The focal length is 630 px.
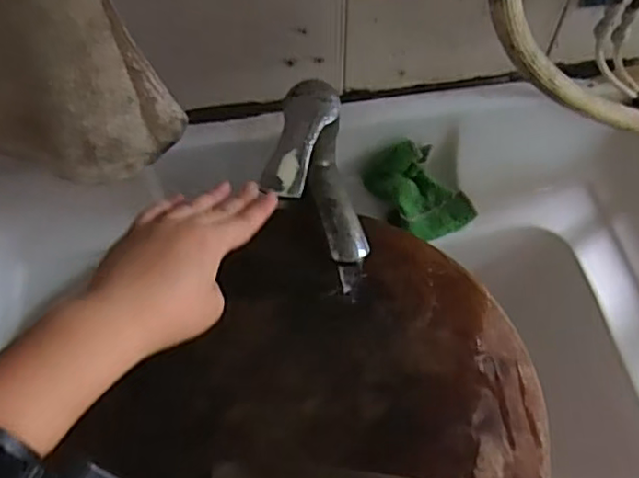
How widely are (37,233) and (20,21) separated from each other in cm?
29.4

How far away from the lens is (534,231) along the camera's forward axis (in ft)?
2.127

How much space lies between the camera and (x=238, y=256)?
592mm

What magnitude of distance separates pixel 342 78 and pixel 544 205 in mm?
248

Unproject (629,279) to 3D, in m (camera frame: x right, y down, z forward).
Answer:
(0.296, 0.039, 0.604)

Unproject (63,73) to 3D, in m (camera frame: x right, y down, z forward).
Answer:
(-0.173, -0.112, 0.429)

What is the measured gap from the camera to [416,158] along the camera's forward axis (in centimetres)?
62.1

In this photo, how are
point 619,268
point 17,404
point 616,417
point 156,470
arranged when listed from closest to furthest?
1. point 17,404
2. point 156,470
3. point 616,417
4. point 619,268

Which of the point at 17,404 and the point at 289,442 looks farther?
the point at 289,442

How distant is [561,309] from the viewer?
605mm

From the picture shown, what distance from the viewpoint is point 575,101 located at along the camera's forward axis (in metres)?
0.462

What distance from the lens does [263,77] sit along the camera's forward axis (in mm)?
579

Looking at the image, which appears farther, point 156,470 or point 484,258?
point 484,258

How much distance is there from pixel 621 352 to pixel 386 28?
359 mm

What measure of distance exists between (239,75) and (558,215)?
346 millimetres

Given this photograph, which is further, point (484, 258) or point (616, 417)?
point (484, 258)

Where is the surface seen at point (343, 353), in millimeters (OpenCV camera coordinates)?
(20, 93, 511)

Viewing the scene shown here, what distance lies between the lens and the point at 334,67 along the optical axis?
58.8cm

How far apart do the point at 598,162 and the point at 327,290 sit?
32.2cm

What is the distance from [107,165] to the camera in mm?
511

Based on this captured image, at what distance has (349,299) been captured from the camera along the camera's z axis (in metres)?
0.542

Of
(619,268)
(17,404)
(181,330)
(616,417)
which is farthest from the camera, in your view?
(619,268)

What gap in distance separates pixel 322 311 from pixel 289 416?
0.320ft
